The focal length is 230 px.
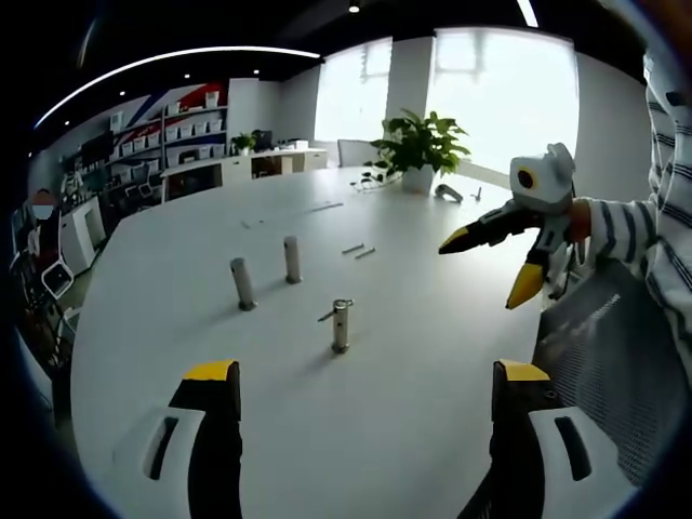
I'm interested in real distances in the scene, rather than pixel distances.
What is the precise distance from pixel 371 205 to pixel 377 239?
0.238m

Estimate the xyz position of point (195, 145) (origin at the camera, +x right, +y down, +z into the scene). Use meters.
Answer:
(-3.462, -2.465, 3.325)

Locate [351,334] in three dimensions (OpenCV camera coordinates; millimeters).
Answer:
(-11, 79, 249)

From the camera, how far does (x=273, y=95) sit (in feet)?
13.134

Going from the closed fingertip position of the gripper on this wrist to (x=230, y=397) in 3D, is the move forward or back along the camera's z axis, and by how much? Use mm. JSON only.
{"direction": "back", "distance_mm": 46}

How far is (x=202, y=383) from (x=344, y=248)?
1.196ft

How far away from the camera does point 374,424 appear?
160 millimetres

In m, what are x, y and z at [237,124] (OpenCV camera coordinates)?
(-2.746, -3.068, 3.802)

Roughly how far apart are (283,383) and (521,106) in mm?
2723

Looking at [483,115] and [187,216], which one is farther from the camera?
[483,115]

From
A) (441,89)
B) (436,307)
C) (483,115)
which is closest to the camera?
(436,307)

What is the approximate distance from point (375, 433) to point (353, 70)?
418.0cm

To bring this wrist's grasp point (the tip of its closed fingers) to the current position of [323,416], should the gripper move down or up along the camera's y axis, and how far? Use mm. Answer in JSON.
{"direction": "down", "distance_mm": 72}

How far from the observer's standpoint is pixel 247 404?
15.8 cm

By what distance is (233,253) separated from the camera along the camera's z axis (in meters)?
0.374

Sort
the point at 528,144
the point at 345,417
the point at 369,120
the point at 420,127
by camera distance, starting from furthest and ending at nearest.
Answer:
the point at 369,120 → the point at 528,144 → the point at 420,127 → the point at 345,417

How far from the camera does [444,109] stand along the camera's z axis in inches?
82.13

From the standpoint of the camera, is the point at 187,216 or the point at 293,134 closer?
the point at 187,216

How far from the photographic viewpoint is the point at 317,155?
301.8 cm

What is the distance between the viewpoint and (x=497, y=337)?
0.249 meters

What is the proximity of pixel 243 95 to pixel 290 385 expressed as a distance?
18.751 feet

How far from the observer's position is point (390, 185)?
0.964m

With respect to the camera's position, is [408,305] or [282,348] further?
[408,305]

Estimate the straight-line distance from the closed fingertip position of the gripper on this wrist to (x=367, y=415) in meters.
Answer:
0.089

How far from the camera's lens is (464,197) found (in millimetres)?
964

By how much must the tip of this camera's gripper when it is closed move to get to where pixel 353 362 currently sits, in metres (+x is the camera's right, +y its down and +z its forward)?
(-0.013, 0.041, 0.100)

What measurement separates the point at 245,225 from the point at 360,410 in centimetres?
47.1
